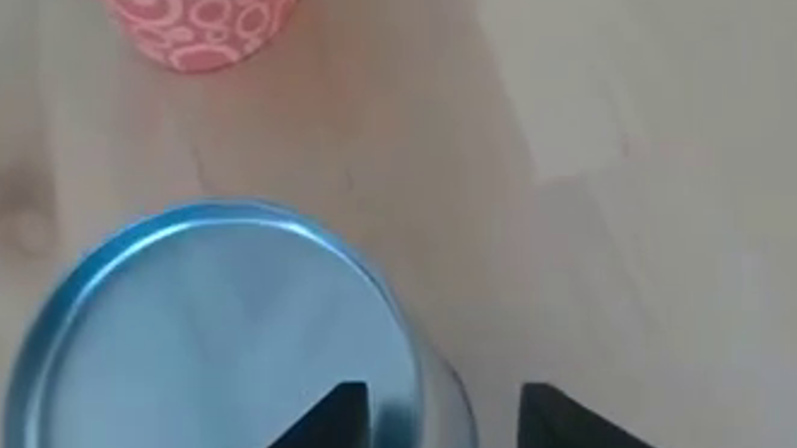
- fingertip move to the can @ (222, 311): Left 4 centimeters, up 1 centimeter, forward 2 centimeters.
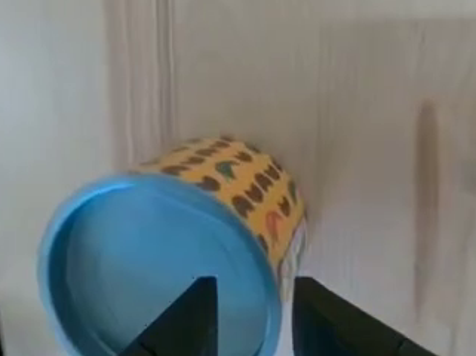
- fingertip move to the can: Left 2 centimeters, up 1 centimeter, forward 2 centimeters.
